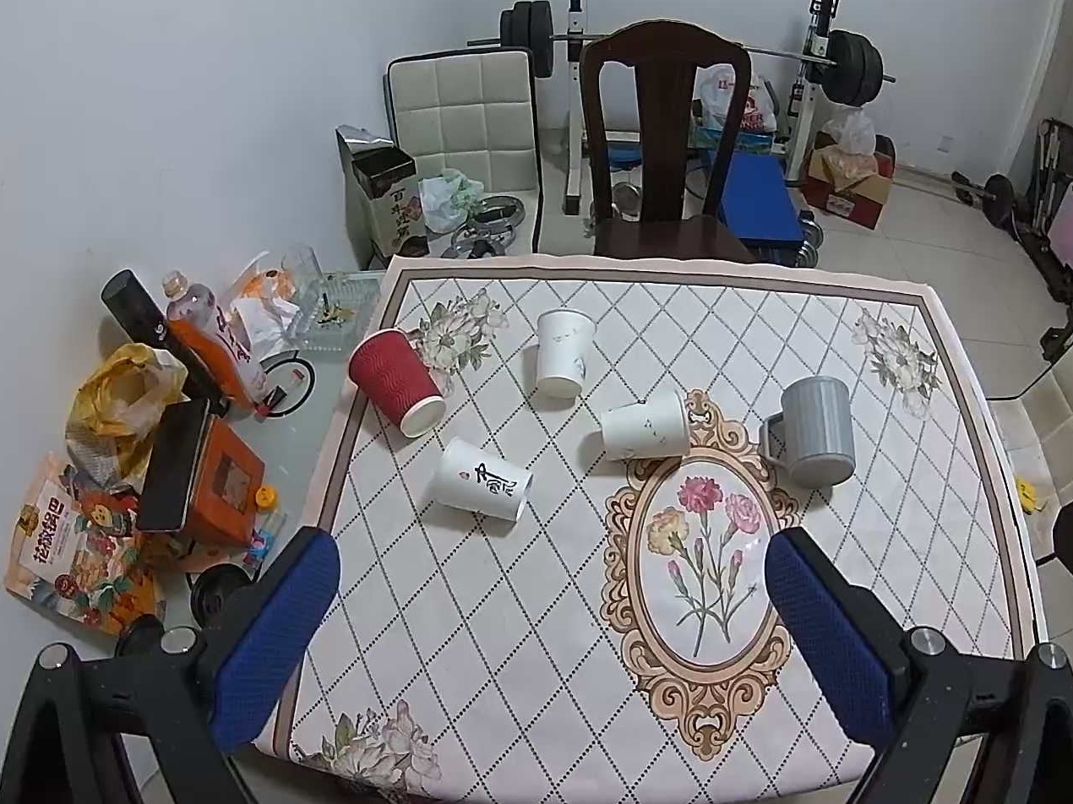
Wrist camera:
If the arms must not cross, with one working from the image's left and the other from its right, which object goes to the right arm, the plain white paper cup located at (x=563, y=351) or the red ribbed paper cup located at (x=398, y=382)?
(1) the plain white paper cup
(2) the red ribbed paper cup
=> 1
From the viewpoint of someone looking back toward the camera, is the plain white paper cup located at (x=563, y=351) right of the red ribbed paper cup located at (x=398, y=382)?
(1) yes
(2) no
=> 2
